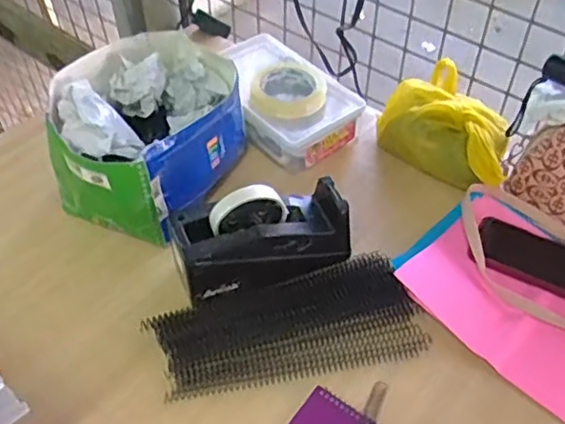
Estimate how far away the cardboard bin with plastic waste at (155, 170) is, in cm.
76.6
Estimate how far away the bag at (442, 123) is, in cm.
83.7
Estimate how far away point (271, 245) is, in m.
0.65
